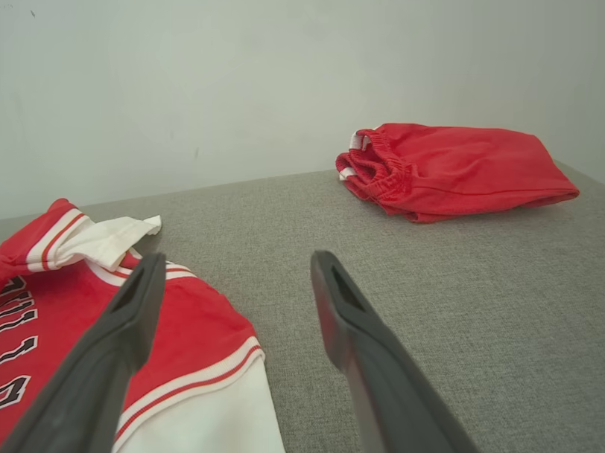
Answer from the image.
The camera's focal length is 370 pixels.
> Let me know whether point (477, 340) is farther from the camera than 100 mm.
Yes.
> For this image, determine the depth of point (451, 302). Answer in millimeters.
239 mm.
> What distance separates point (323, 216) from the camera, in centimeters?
33.4 cm.
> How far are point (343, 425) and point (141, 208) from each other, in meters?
0.322 m.
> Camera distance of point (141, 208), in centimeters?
39.9 cm.
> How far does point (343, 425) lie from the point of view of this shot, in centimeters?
17.8 cm.
